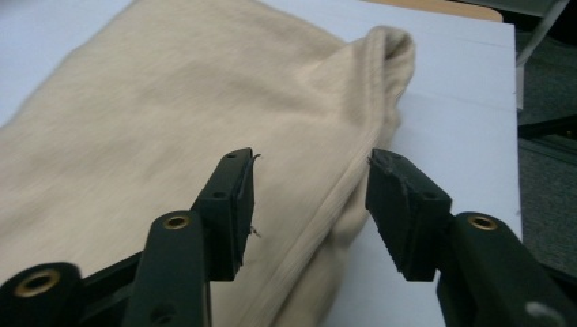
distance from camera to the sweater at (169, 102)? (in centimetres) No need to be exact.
23 centimetres
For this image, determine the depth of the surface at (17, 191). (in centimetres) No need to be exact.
19 centimetres
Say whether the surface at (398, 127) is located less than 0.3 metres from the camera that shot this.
yes
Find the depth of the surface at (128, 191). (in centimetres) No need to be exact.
19 centimetres
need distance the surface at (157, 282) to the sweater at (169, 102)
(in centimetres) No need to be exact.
21 centimetres
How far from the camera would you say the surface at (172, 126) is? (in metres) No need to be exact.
0.22 metres
